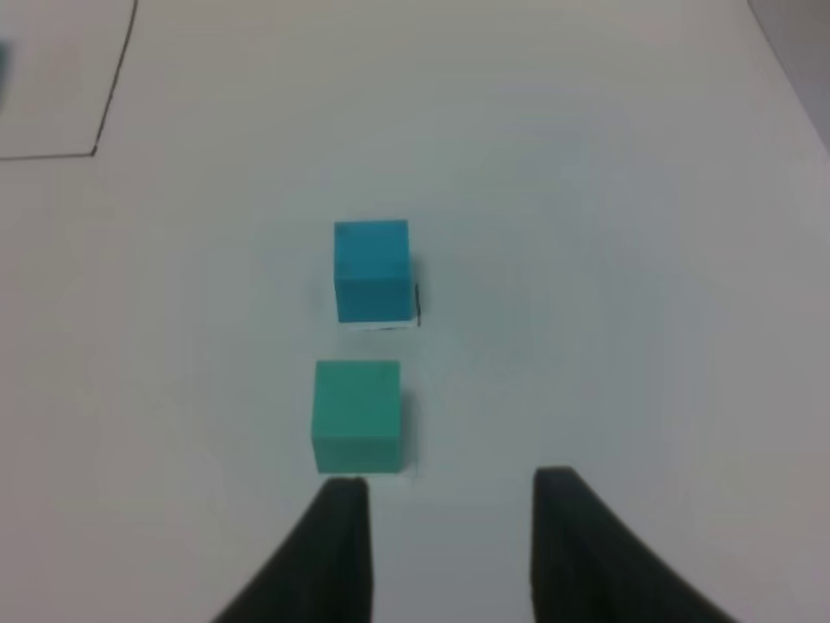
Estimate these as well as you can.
Question: Would the sky-blue cube at (372, 269) remain out ahead of the end effector after it moves 0.7 metres forward? Yes or no?
Answer: No

Question: How much more forward travel do the fingers need to be level with the teal-green cube at (357, 415)? Tell me briefly.
Answer: Looks like 0.216 metres.

Question: Check: the teal-green cube at (357, 415) lies to the left of the end effector? Yes or no?
Answer: Yes

Question: quick check: the sky-blue cube at (372, 269) left or right of the tool tip
Tell me briefly.
Answer: left

